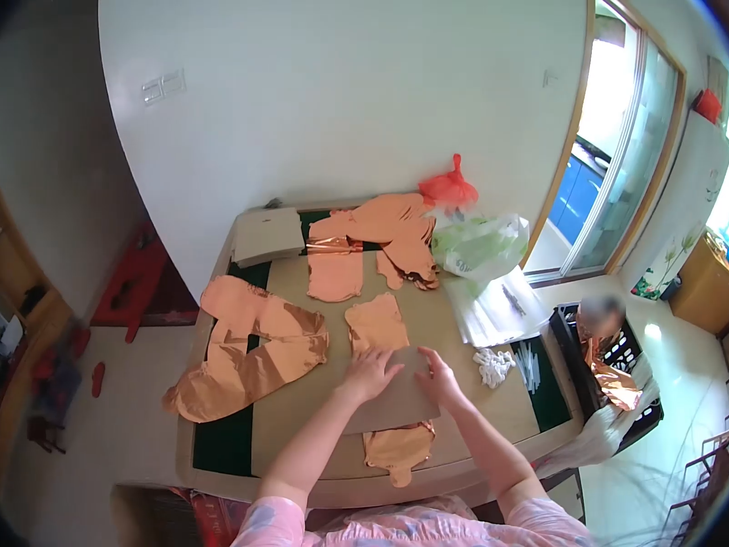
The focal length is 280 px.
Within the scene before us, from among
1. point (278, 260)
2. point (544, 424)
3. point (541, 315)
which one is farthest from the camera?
point (278, 260)

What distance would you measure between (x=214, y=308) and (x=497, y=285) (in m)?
0.778

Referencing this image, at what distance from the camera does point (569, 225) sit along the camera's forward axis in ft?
8.177

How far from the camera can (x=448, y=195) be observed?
38.20 inches

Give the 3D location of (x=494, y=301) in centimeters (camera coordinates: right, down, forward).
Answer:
(34.6, 7.5, 68.7)

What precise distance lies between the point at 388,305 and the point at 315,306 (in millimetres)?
179

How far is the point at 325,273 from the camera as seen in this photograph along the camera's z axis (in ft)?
2.511

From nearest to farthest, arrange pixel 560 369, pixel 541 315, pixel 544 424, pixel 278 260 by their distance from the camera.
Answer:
1. pixel 544 424
2. pixel 560 369
3. pixel 541 315
4. pixel 278 260

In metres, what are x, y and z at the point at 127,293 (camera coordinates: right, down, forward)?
(-1.940, 0.169, 1.688)

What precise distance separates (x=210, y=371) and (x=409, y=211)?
2.609 feet

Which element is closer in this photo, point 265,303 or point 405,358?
point 405,358

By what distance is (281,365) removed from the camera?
0.560m

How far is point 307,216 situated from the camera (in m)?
0.966

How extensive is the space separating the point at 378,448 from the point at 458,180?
925 mm

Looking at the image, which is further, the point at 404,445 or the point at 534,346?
the point at 534,346

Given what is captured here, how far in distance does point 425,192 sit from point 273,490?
997mm

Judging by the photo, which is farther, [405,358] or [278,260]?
[278,260]

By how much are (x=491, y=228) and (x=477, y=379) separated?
1.261 ft

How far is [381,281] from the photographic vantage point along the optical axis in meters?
0.740

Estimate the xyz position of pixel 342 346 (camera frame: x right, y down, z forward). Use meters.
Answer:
(-0.047, 0.161, 0.600)

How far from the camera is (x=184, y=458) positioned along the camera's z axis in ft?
1.308

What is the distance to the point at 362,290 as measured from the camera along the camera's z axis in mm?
717

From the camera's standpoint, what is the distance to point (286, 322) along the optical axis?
641 mm
